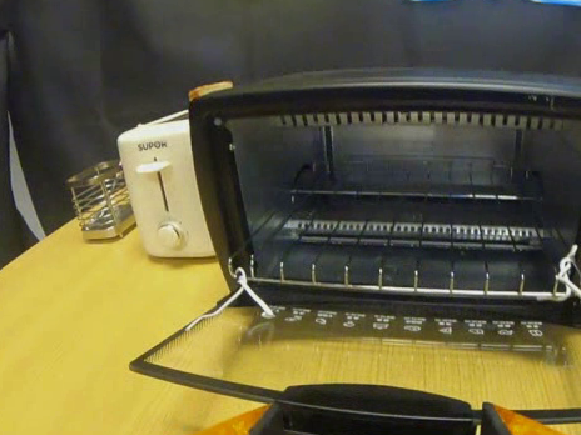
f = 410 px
point (363, 220) distance from lens: 0.37 metres
point (264, 223) depth estimate: 0.33 metres
farther target (point (309, 426), point (88, 284)): Point (88, 284)
point (85, 224) depth value: 0.53 metres
point (253, 340) distance from viewpoint: 0.28 metres
lens-to-point (550, 158) distance: 0.29 metres
